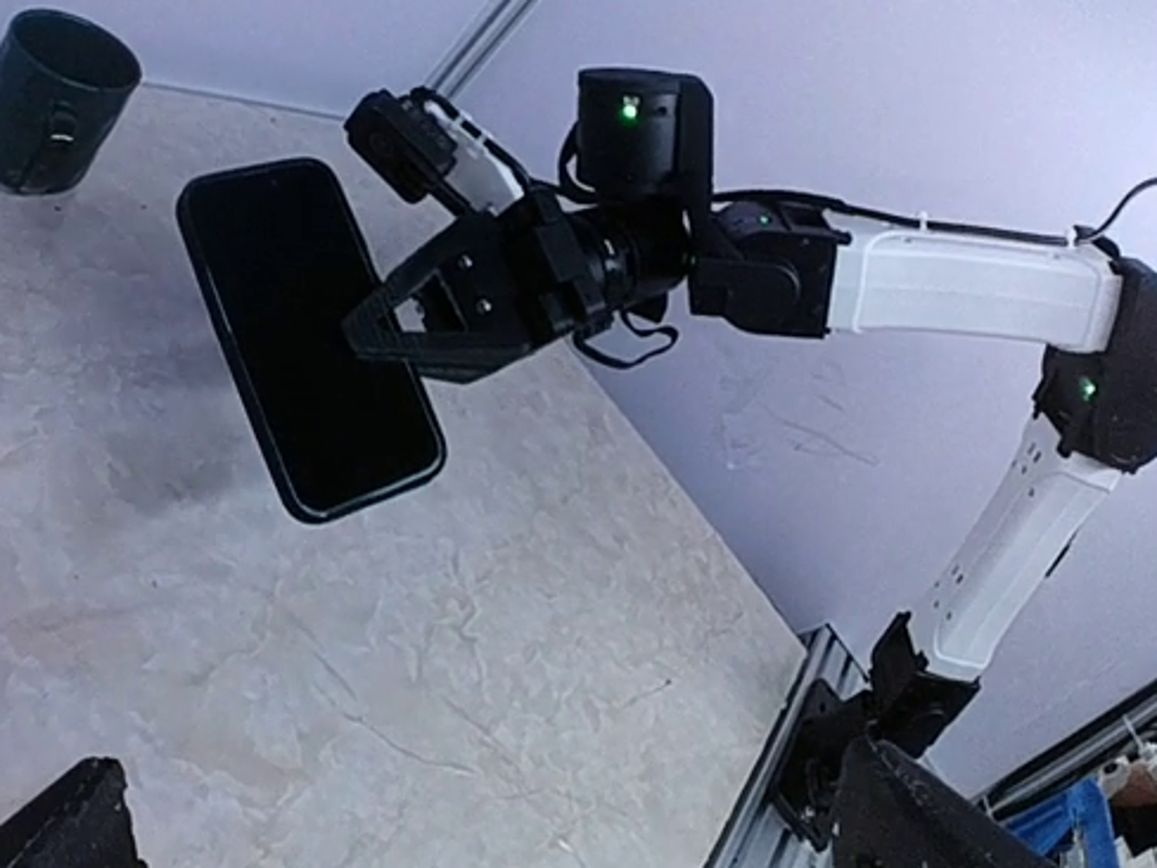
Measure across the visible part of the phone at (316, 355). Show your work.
True size ~ 14.9 cm
Edge pixels: (242, 168), (375, 501)
Size in the image = sqrt((375 - 242)**2 + (501 - 168)**2) = 359 px
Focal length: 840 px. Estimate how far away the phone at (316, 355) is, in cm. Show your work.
Depth = focal length * true size / size in the image = 840 * 14.9 / 359 = 34.9 cm
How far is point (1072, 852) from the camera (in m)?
0.65
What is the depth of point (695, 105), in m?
0.40
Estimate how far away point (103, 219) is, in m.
0.48
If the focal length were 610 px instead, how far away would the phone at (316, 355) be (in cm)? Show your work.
Depth = focal length * true size / size in the image = 610 * 14.9 / 359 = 25.3 cm
